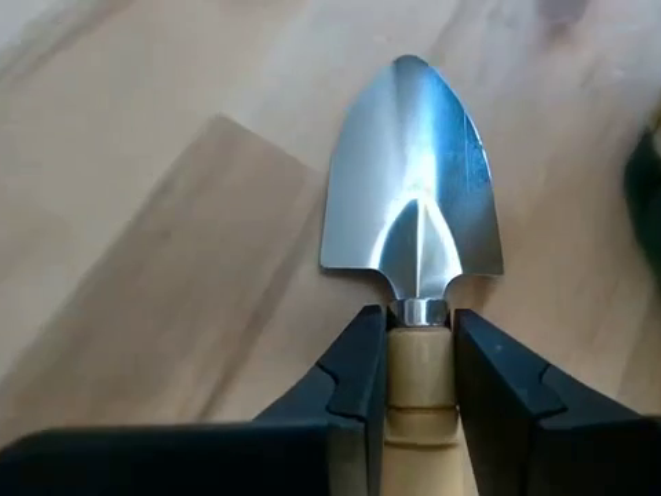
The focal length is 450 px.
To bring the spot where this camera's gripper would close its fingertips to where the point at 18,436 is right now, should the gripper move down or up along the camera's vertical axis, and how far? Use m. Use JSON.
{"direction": "down", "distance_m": 0.020}

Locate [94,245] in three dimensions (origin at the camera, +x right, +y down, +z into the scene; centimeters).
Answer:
(-5.3, 0.0, 10.8)

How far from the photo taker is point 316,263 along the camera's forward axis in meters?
0.111

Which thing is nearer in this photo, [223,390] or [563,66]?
[223,390]

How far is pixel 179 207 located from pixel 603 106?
12.7cm

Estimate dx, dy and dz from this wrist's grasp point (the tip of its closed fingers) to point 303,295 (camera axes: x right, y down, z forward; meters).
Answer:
(-0.029, -0.007, 0.002)

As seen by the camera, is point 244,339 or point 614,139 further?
point 614,139

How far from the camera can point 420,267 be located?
0.101 m

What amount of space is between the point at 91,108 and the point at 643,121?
6.18 inches

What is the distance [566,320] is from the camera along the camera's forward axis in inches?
4.44

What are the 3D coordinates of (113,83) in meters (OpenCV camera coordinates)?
(-0.054, -0.041, 0.117)

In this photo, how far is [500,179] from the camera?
0.394ft

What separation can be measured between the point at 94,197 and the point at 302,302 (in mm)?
54

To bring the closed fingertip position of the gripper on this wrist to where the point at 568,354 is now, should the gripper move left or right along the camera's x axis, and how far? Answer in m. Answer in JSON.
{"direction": "right", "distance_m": 0.039}

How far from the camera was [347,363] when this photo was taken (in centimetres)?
7.5

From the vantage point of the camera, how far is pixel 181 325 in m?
0.105

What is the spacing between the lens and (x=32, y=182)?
0.360 ft

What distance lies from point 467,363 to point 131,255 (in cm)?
7.8

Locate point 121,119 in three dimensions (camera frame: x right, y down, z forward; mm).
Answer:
(-51, -32, 115)

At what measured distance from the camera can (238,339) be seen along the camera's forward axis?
0.105m

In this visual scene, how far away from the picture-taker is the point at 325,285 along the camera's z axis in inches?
4.32

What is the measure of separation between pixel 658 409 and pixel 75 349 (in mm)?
145

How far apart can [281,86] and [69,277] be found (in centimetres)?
6.9

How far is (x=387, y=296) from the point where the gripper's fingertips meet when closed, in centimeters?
1.1
